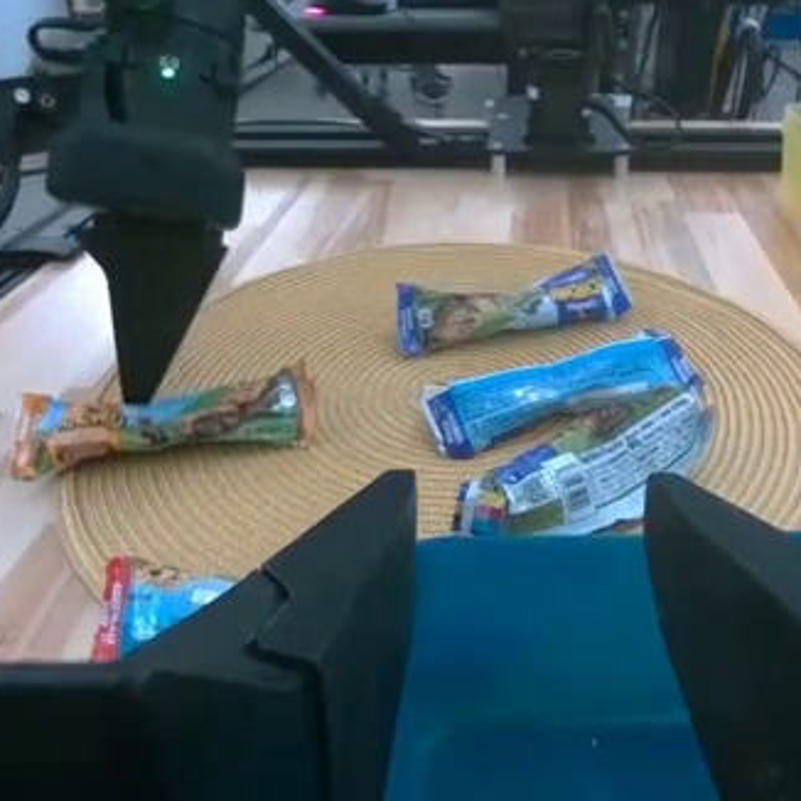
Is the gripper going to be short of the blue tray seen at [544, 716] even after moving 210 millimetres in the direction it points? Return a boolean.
false
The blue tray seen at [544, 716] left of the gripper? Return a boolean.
false
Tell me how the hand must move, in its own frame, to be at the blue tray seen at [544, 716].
right by 14 millimetres / down by 127 millimetres / forward by 89 millimetres
